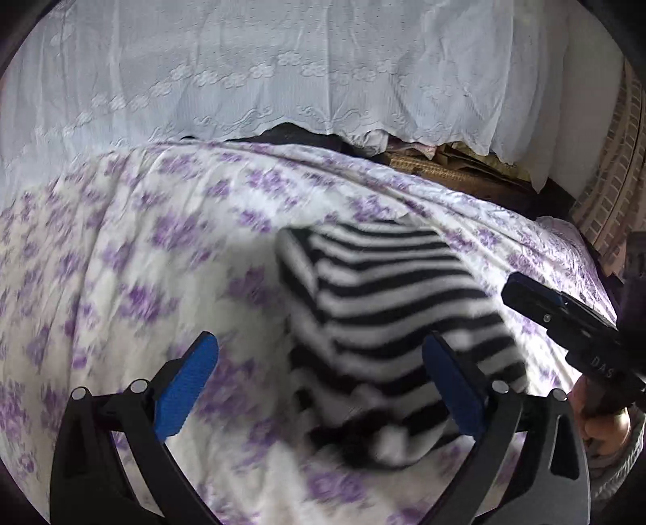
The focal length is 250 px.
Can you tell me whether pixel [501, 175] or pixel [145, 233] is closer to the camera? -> Pixel [145, 233]
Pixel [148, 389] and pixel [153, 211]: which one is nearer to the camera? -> Pixel [148, 389]
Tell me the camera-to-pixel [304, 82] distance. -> 43.6 cm
